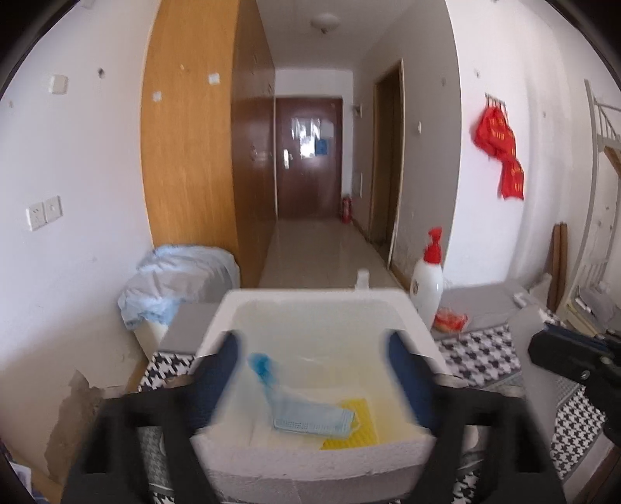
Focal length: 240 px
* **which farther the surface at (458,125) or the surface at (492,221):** surface at (492,221)
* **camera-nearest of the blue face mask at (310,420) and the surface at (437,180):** blue face mask at (310,420)
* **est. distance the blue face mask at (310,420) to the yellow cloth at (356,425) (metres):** 0.05
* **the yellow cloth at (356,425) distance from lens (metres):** 0.22
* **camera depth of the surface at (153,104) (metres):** 0.88
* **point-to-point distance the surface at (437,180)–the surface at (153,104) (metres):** 1.80
